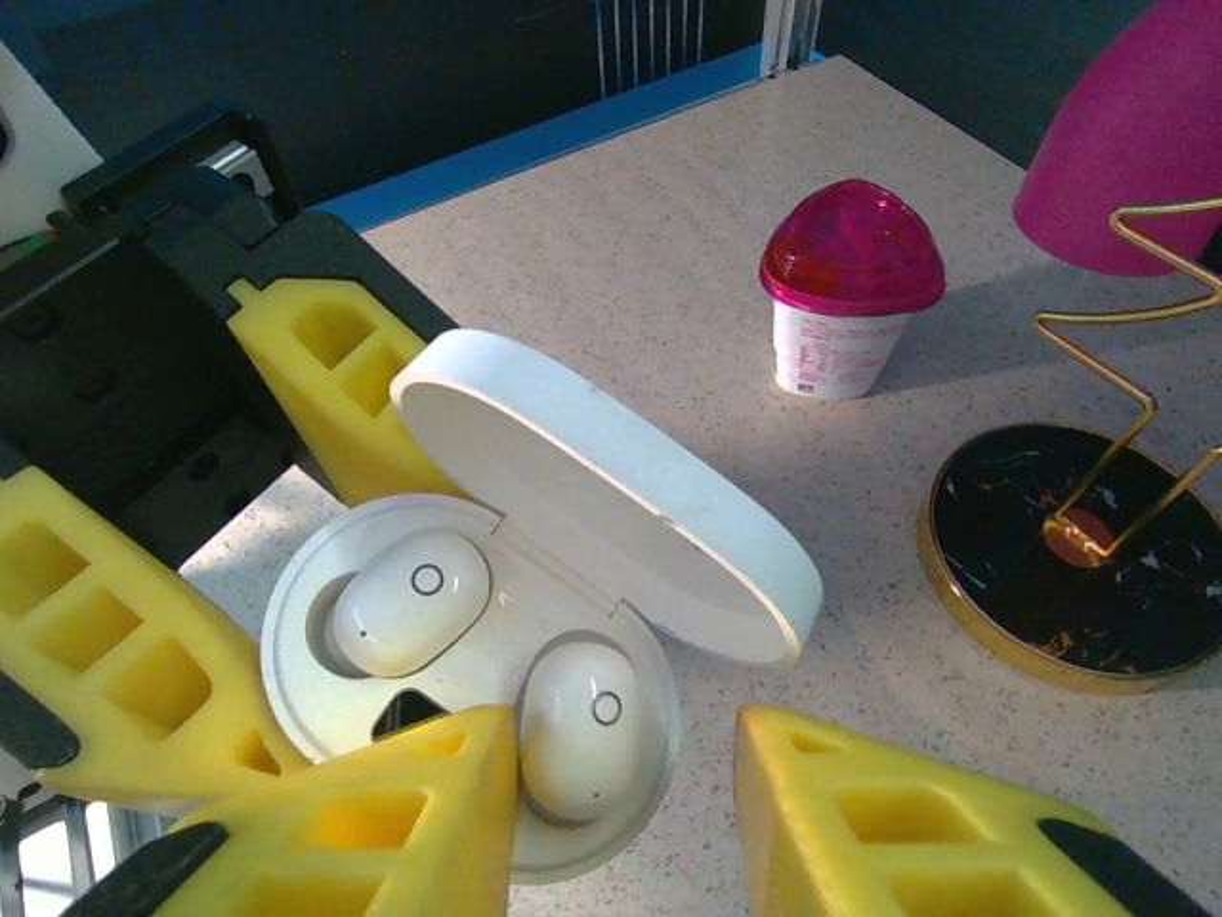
Turned a quarter turn clockwise, would the pink-lidded cup sit above the earbud at column 417, row 597 in the picture? Answer in JSON.
=> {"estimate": "no"}
If I nudge the pink-lidded cup away from the earbud at column 417, row 597, which way does it travel in the photo, right or left? Answer in JSON.
=> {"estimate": "right"}
If this image were a map with north pointing down, which of the pink-lidded cup or the earbud at column 417, row 597 would lie further north? Answer in JSON.
=> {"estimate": "the earbud"}
If I tell someone to run a cable straight from the camera to one object, which needs more cable, the earbud at column 417, row 597 or the pink-lidded cup? Answer in JSON.
=> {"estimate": "the pink-lidded cup"}
In a depth visualization where nearer surfaces are drawn brighter, which would appear darker, the earbud at column 417, row 597 or the pink-lidded cup? Answer in JSON.
=> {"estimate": "the pink-lidded cup"}
